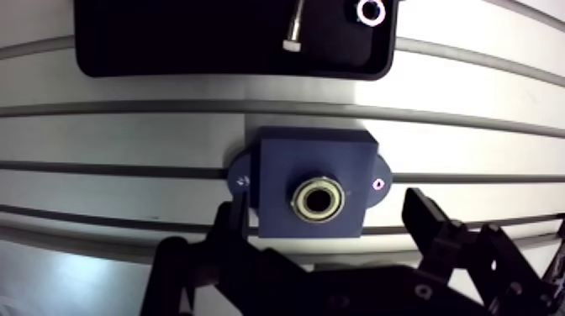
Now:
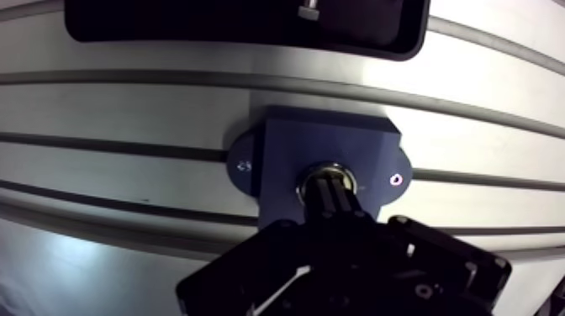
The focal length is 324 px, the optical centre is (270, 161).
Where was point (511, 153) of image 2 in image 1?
[485, 152]
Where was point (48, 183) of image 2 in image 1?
[61, 207]
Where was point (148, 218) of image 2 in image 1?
[157, 234]
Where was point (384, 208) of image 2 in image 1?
[369, 210]
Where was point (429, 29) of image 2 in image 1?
[398, 49]
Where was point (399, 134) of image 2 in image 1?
[377, 143]
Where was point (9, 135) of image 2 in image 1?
[21, 163]
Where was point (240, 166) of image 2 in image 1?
[239, 182]
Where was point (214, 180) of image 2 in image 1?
[216, 195]
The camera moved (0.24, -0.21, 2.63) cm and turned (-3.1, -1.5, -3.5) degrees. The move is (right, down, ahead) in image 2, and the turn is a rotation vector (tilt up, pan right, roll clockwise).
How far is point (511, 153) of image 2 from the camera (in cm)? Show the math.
Same point in image 1: (485, 152)
Lens distortion: too large to triangulate
Depth by eye: about 19.3 cm
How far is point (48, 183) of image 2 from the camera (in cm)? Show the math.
Same point in image 1: (61, 207)
Lens distortion: too large to triangulate
Depth by eye: about 22.0 cm
